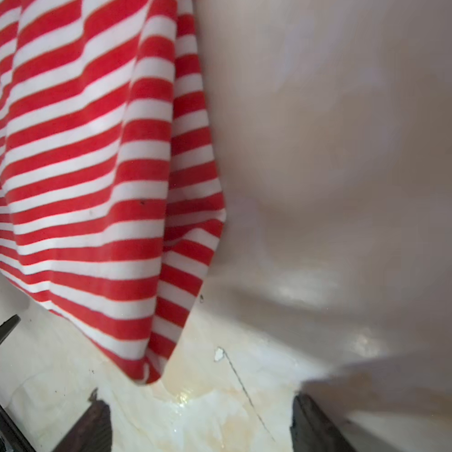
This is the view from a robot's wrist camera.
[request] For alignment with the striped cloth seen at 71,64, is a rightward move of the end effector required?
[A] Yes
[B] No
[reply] [B] No
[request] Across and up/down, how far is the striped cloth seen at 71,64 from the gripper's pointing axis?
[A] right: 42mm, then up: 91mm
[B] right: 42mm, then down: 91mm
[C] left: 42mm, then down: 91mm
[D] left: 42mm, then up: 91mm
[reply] [D] left: 42mm, then up: 91mm
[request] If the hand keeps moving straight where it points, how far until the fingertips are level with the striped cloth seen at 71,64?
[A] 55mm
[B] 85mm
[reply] [A] 55mm
